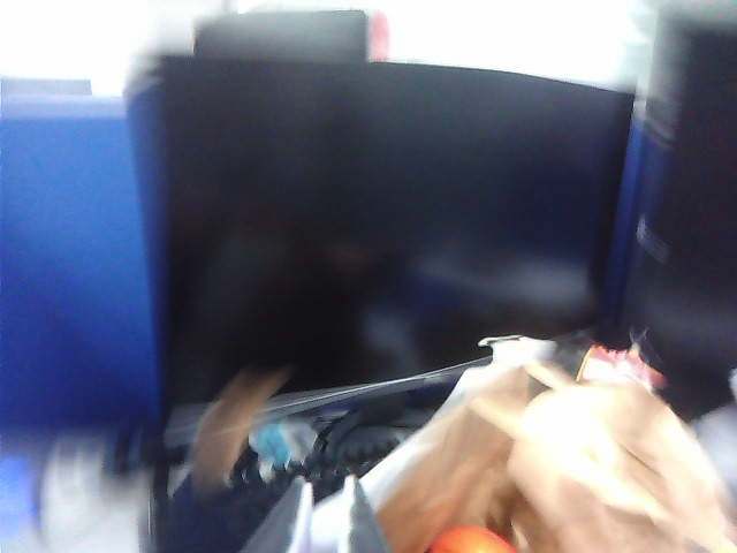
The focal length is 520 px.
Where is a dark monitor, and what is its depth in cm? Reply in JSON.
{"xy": [372, 218], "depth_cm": 52.9}
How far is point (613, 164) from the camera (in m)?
0.68
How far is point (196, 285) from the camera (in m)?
0.46
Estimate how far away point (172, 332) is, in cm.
46.6
